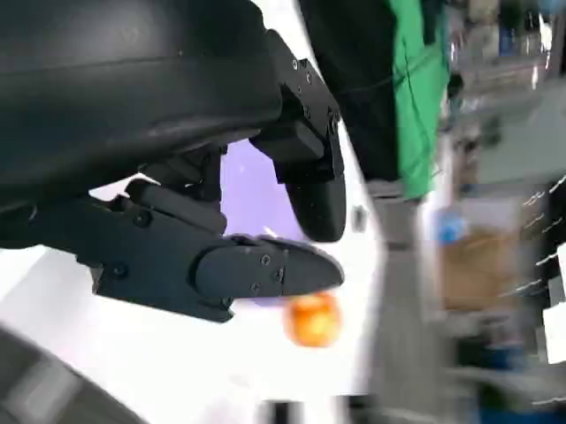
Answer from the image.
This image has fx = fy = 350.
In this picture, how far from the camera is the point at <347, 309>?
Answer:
approximately 25.2 inches
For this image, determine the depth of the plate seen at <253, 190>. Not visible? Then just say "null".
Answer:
approximately 15.5 inches
